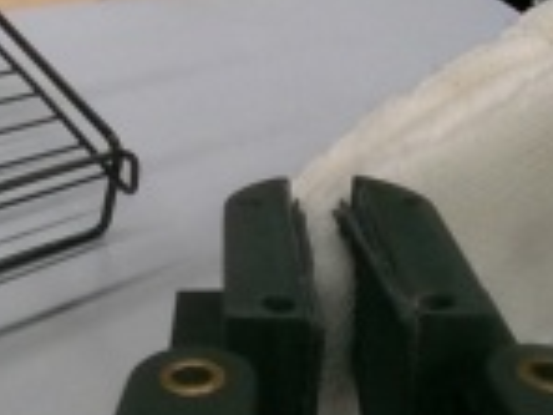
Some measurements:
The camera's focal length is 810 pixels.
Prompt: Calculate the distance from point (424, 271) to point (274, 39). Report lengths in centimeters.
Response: The estimated distance from point (274, 39) to point (424, 271) is 40.0 cm.

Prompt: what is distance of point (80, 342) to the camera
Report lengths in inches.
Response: Point (80, 342) appears at a camera distance of 10.7 in.

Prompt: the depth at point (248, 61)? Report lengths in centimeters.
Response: Point (248, 61) sits 44.2 cm from the camera.

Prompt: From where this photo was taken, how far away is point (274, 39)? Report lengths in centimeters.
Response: In camera coordinates, point (274, 39) has a depth of 46.9 cm.

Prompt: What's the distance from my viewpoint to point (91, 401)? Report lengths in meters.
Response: Point (91, 401) has a depth from the camera of 0.254 m.

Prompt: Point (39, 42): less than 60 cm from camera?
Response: yes

